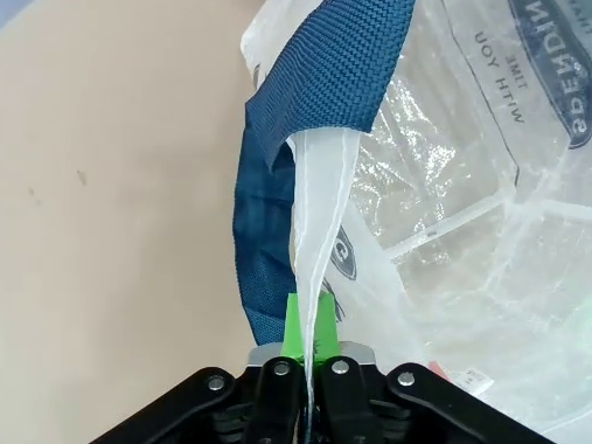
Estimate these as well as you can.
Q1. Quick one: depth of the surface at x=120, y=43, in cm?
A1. 34.0 cm from the camera.

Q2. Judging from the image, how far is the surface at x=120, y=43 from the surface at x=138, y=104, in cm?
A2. Close to 6.2 cm.

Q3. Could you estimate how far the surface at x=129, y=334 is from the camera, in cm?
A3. I'd say 37.6 cm.

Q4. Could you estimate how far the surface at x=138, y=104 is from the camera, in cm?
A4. The surface at x=138, y=104 sits about 34.9 cm away.

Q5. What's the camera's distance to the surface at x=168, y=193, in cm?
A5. I'd estimate 36.2 cm.

